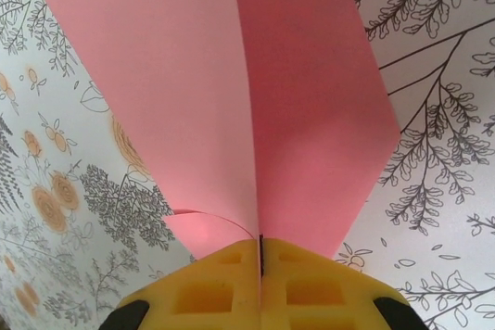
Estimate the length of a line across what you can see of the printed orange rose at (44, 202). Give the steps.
Real span ≈ 3.9 cm
Edge pixels: (35, 186), (62, 231)
Span in pixels = √((62 − 35)² + (231 − 186)²) = 52 px
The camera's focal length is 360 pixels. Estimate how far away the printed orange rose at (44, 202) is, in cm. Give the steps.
Depth = focal length × real span / span in pixels = 360 × 3.9 / 52 = 27.0 cm
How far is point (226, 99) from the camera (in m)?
0.135
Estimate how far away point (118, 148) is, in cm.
19.1
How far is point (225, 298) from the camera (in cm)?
7.1
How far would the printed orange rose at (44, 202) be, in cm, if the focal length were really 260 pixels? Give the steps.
Depth = focal length × real span / span in pixels = 260 × 3.9 / 52 = 19.5 cm
